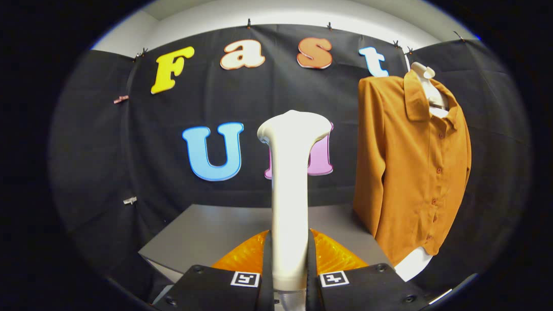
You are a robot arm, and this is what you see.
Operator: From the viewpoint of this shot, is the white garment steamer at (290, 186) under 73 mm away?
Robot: no
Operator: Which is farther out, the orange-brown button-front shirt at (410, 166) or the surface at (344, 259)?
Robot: orange-brown button-front shirt at (410, 166)
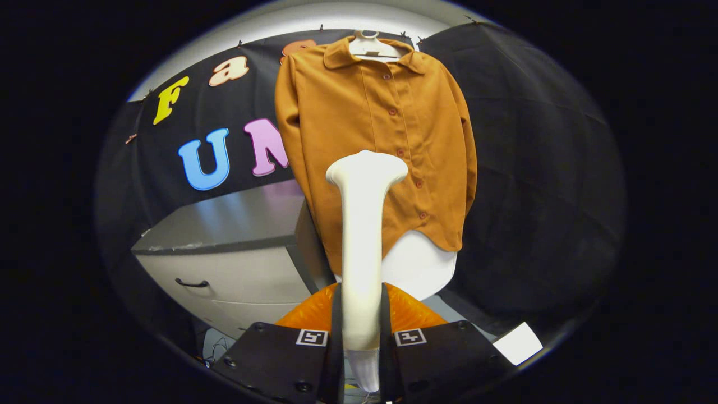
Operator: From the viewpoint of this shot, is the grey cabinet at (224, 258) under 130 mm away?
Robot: no
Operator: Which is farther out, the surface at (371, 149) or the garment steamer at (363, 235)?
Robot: surface at (371, 149)
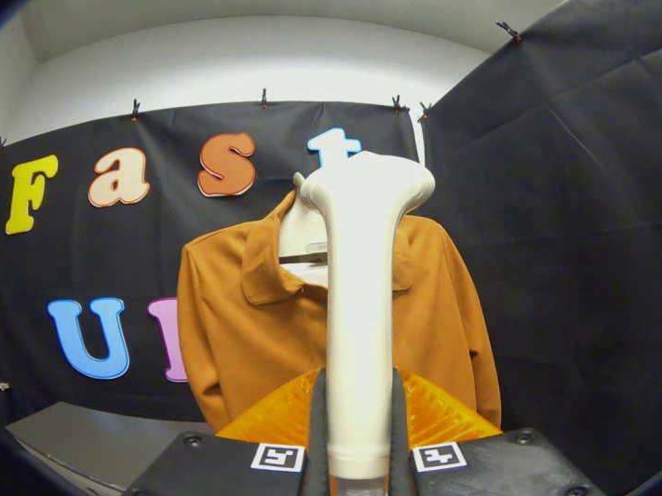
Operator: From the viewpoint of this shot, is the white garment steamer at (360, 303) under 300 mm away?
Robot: yes
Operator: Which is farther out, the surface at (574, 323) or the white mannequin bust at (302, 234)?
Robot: surface at (574, 323)
